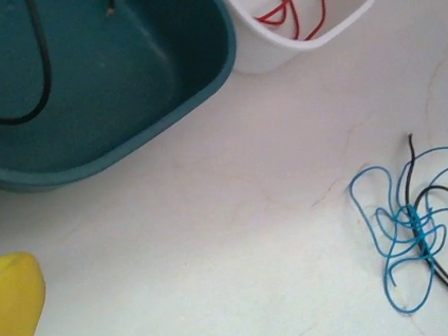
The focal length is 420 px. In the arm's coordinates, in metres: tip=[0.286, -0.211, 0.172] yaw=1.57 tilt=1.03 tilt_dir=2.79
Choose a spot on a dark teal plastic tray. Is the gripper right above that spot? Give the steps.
Dark teal plastic tray: pixel (134, 69)
Where the gripper would land: (101, 309)
Gap right in the image: about -0.002 m
Gap up in the image: about 0.144 m
Image right, in the arm's axes = (cos(yaw), sin(yaw)) = (cos(1.57), sin(1.57)) = (0.001, 1.000)
Image up, in the arm's axes = (-sin(yaw), cos(yaw)) = (-1.000, 0.001)
Move = gap right * image right + gap up * image up = -0.002 * (0.001, 1.000) + 0.144 * (-1.000, 0.001) = (-0.144, -0.002) m
Goal = tip + move = (0.286, -0.211) + (-0.144, -0.002) = (0.142, -0.213) m
Distance to move = sqrt((-0.144)^2 + (-0.002)^2) = 0.144 m
Lined up (within 0.02 m)? 0.144 >= 0.02, so no
